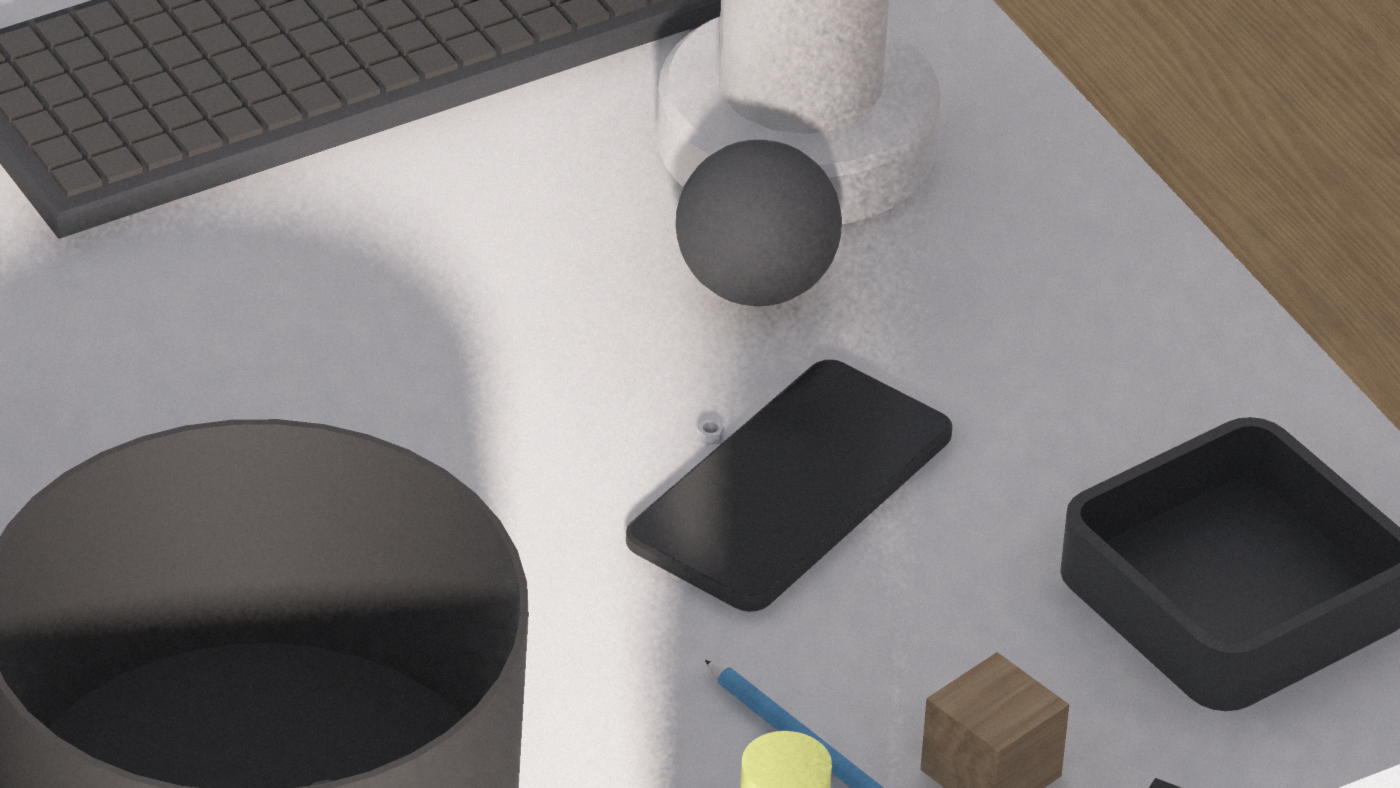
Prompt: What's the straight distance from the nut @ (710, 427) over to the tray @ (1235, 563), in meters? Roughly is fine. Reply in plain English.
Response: Roughly 0.2 meters.

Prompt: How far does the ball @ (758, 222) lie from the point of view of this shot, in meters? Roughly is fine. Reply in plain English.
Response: Looks like 2.3 meters.

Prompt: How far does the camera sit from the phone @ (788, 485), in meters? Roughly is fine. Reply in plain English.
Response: About 2.3 meters from the camera.

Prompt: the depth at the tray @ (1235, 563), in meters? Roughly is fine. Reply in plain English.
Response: 2.2 meters from the camera.

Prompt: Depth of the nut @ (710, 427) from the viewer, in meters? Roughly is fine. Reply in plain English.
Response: That's 2.3 meters.

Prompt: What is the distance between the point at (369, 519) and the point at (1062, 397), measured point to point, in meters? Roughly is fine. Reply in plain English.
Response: I get 0.3 meters.

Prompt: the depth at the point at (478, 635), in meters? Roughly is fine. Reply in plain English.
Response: It's roughly 2.1 meters from the lens.

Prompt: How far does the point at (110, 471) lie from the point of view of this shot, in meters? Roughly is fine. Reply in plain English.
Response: 2.1 meters from the camera.

